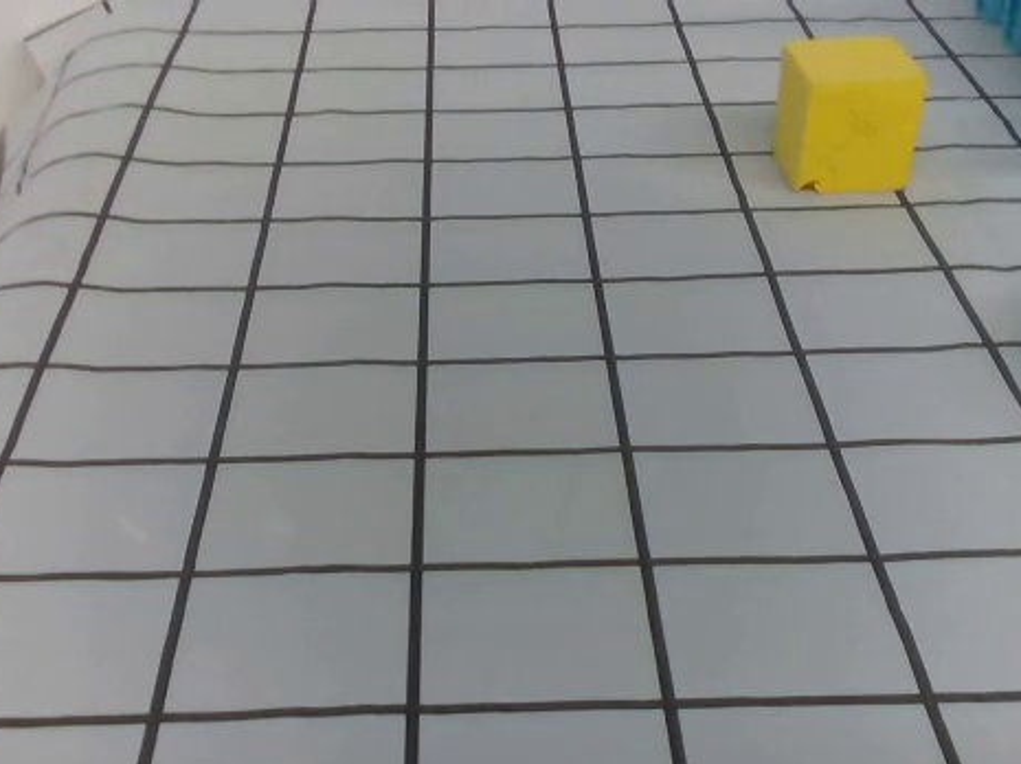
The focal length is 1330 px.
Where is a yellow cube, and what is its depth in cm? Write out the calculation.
Position in the image: (846, 108)
Edges: (776, 114), (921, 114)
Size in pixels = 921 - 776 = 145 px
True size ~ 4.6 cm
Distance from the camera = focal length * true size / size in pixels = 1330 * 4.6 / 145 = 42.2 cm
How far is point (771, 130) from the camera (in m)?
0.467
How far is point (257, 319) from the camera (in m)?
0.372
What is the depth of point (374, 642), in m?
0.272
